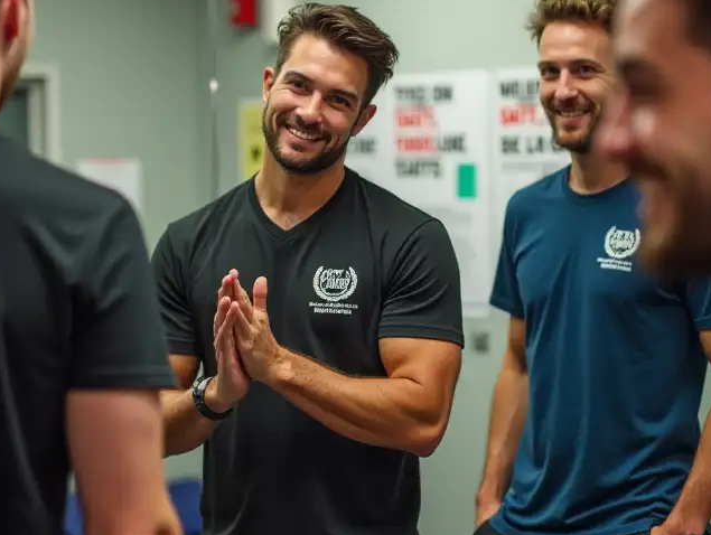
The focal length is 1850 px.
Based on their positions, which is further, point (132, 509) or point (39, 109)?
point (39, 109)

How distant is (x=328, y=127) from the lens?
2.88 m

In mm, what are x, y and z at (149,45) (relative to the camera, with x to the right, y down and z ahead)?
(-339, -366, 3040)

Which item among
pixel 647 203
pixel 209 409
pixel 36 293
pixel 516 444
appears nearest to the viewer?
pixel 647 203

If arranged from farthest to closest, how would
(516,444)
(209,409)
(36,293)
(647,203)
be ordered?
(516,444)
(209,409)
(36,293)
(647,203)

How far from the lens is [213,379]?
2727 mm

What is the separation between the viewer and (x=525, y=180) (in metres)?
3.35

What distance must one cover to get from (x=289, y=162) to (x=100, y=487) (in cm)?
123

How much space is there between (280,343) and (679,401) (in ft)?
2.37

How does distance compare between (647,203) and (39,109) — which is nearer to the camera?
(647,203)

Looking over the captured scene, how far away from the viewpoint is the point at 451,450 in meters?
3.19

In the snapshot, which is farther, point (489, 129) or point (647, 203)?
point (489, 129)

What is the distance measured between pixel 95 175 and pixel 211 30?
1.00ft

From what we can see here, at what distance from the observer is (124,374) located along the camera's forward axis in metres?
1.69

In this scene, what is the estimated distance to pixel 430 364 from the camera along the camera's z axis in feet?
9.28

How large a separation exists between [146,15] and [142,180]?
0.28 m

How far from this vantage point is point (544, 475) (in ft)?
10.2

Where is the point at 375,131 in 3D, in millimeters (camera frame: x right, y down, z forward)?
(35, -235, 3200)

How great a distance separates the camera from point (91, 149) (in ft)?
9.83

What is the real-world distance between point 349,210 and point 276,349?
303 mm

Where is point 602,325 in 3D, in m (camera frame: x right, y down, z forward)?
(0.41, 0.10, 3.07)

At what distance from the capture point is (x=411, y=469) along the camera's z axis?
2.88 m

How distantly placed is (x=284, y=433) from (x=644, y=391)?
0.65m
